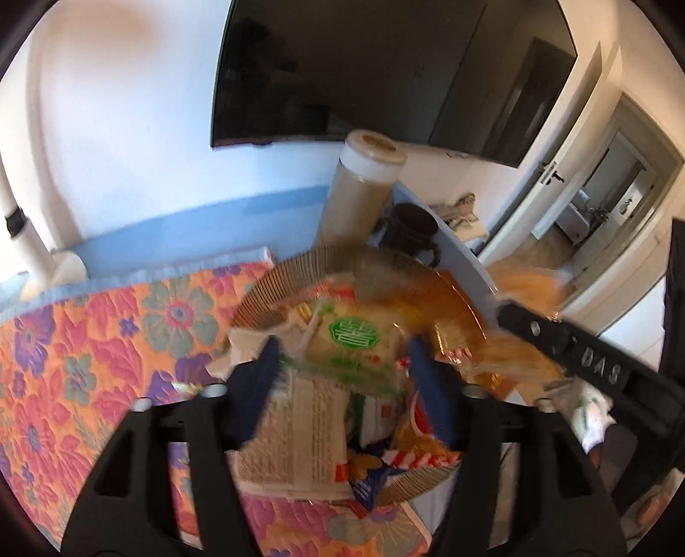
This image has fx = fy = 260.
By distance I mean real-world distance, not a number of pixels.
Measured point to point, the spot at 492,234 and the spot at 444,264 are 1510 mm apart.
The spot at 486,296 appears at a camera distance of 379 mm.
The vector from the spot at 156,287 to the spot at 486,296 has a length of 483 mm.
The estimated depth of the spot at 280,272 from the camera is 270 mm.
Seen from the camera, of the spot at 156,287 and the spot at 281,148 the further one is the spot at 281,148.
